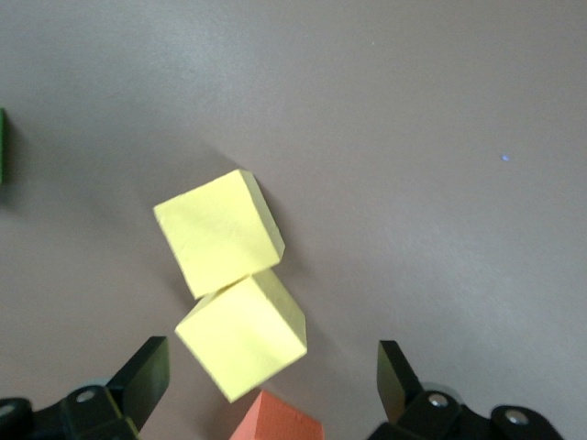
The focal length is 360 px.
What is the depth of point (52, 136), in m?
0.269
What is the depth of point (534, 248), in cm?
27.5
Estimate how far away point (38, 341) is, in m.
0.289
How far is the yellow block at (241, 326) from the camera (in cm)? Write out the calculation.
Real size ≈ 6.2 cm
Edge pixels: (219, 292), (273, 374)
Apparent size = sqrt((273 - 219)^2 + (374 - 292)^2) = 98 px
Depth = focal length * real size / apparent size = 360 * 6.2 / 98 = 22.8 cm
